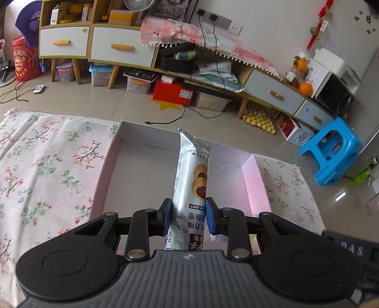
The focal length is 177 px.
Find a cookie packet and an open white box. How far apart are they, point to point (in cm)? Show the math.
Cookie packet: at (192, 180), depth ≈ 14.2 cm
Open white box: at (133, 166), depth ≈ 26.7 cm
Gap in the image plane ≈ 8.9 cm
Depth gap = 26.7 − 14.2 = 12.5 cm
Straight-line distance = √(gap in the image plane² + depth gap²) = √(8.9² + 12.5²) = 15.3 cm
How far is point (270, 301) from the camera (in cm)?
3.5
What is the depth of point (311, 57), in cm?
92.5
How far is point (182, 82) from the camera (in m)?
0.936
